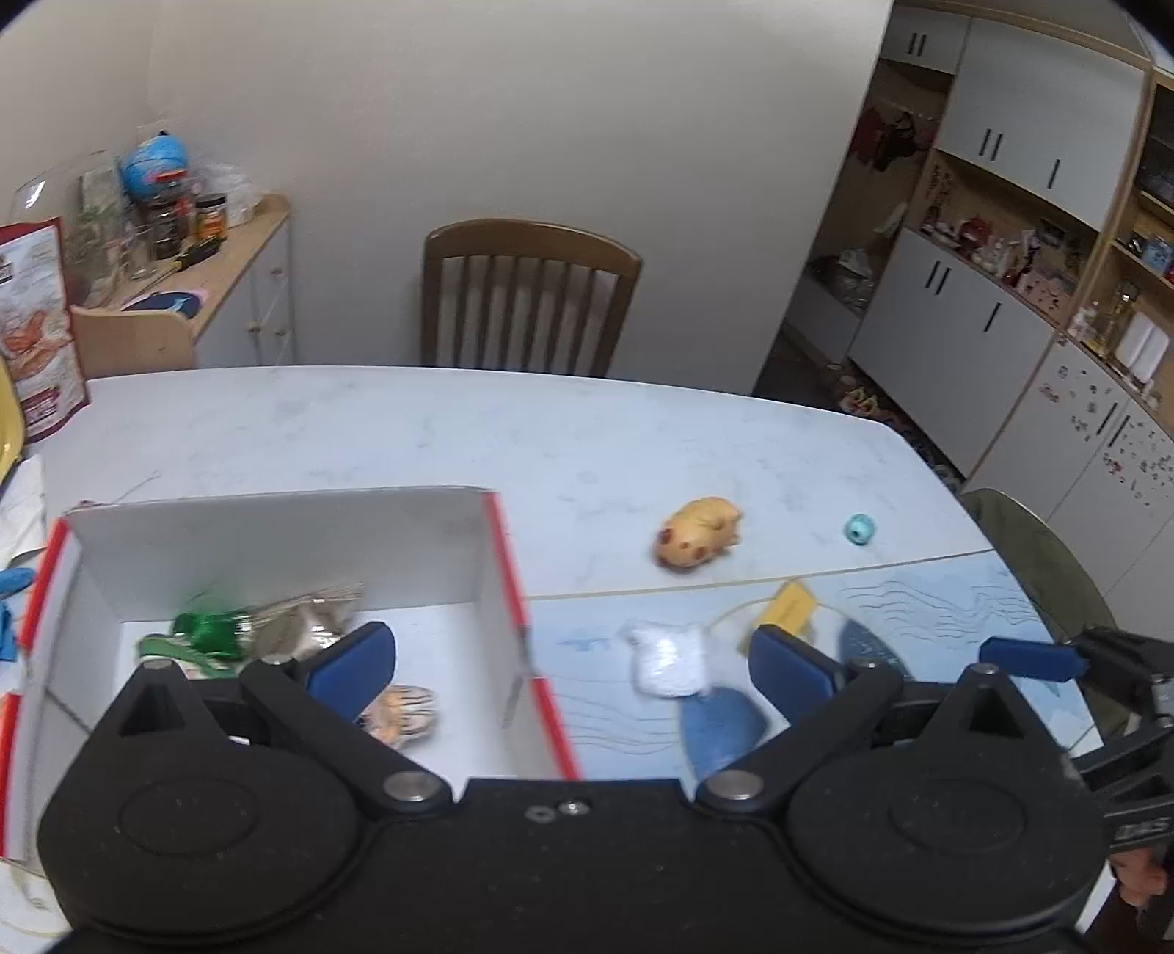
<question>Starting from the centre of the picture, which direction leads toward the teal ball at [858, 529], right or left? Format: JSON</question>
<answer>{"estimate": "right"}</answer>
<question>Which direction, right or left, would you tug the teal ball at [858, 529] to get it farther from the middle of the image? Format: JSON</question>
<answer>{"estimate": "right"}</answer>
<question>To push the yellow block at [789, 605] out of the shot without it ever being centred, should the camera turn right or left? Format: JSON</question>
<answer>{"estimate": "left"}</answer>
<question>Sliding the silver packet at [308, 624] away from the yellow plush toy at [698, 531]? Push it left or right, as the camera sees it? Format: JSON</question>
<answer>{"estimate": "left"}</answer>
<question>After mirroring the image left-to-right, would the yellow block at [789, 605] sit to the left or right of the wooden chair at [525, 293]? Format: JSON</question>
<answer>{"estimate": "left"}</answer>
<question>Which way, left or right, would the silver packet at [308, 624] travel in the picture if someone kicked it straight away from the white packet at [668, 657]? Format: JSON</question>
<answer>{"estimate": "left"}</answer>
